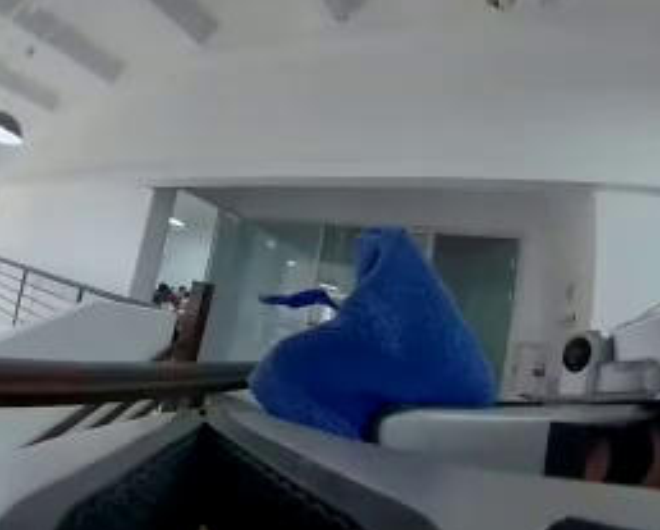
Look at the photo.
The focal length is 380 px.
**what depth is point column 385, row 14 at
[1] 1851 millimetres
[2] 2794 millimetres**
[2]

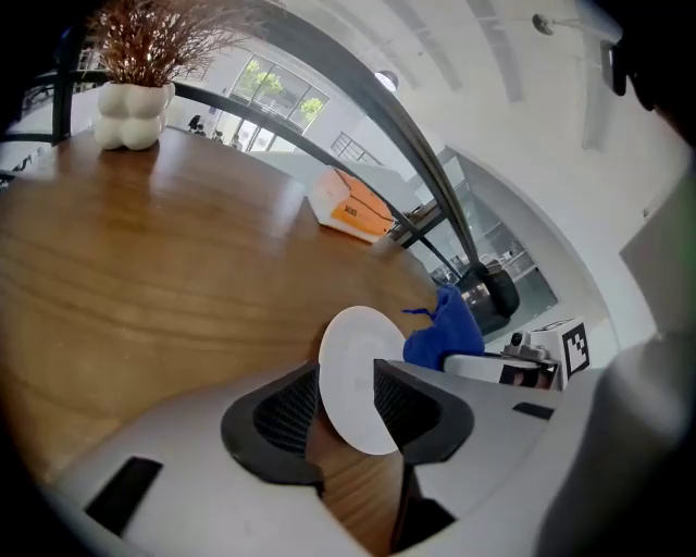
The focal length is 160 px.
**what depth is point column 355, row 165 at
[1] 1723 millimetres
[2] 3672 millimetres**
[1]

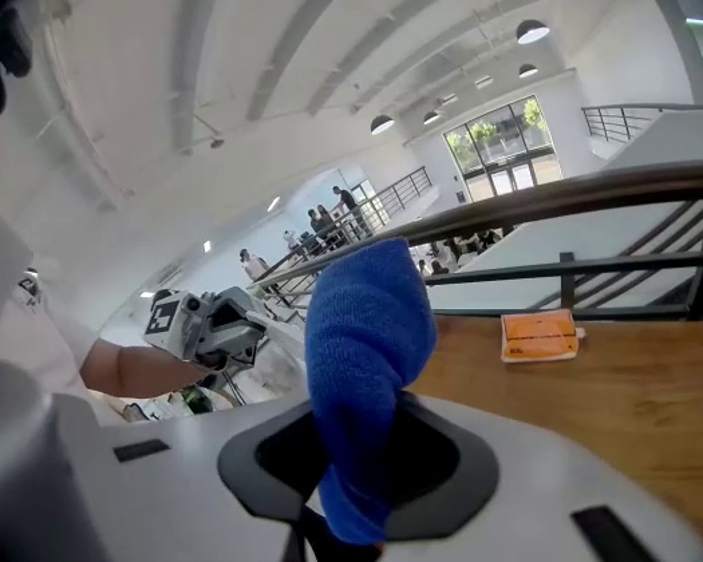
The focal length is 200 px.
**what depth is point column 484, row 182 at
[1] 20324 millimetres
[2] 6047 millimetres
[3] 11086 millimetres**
[2]

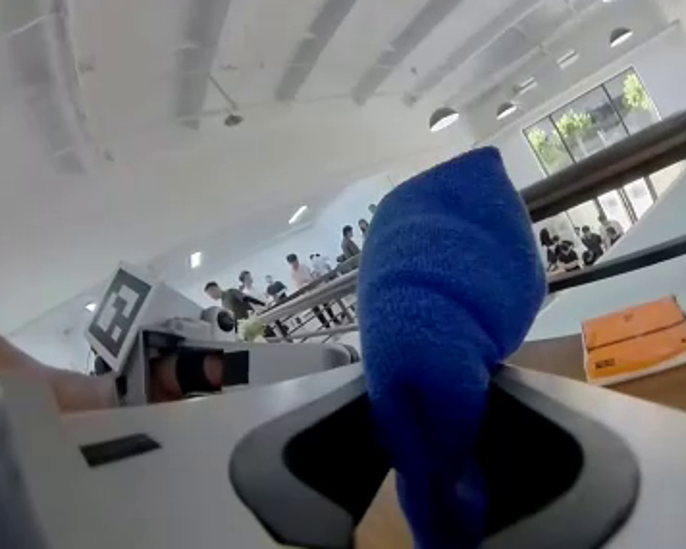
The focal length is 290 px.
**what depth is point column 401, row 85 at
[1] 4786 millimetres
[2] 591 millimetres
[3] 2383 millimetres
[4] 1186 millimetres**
[1]

